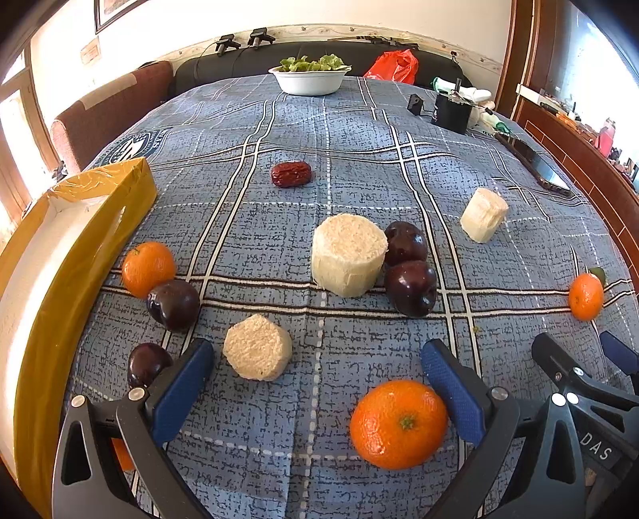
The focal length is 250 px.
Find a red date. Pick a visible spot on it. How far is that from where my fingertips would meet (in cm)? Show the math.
Where the fingertips would meet: pixel (318, 333), depth ≈ 13.1 cm
Red date: pixel (290, 174), depth ≈ 17.5 cm
Ahead = object depth − fingertip depth = 17.5 − 13.1 = 4.4 cm
Right of the fingertips ≈ -2.1 cm
Down from the fingertips ≈ -10.6 cm
Distance = √(ahead² + right² + down²) = √(4.4² + (-2.1)² + (-10.6)²) = 11.7 cm
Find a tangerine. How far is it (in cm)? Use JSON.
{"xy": [398, 424], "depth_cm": 6.9}
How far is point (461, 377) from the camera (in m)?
0.072
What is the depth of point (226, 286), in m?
0.134
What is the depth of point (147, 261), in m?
0.113
